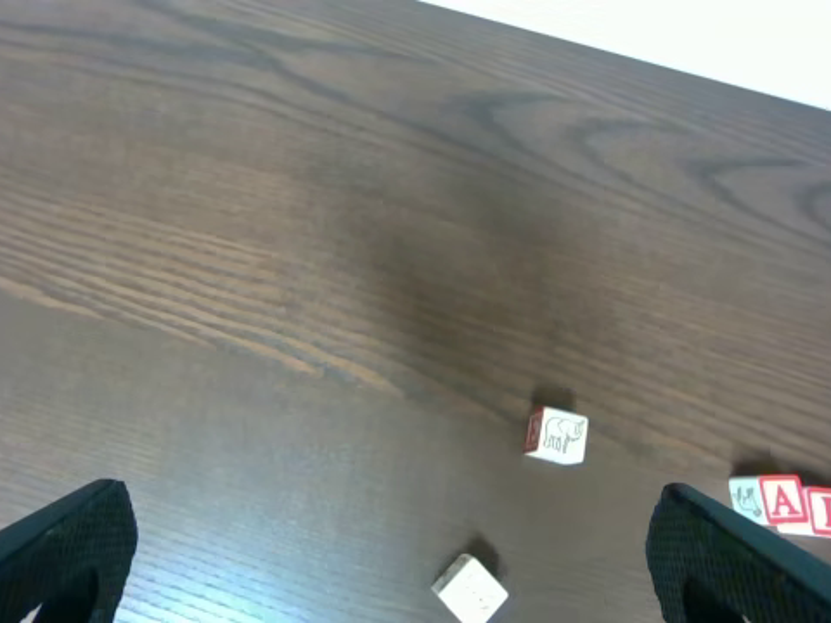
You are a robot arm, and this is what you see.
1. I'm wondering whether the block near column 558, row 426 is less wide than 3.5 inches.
yes
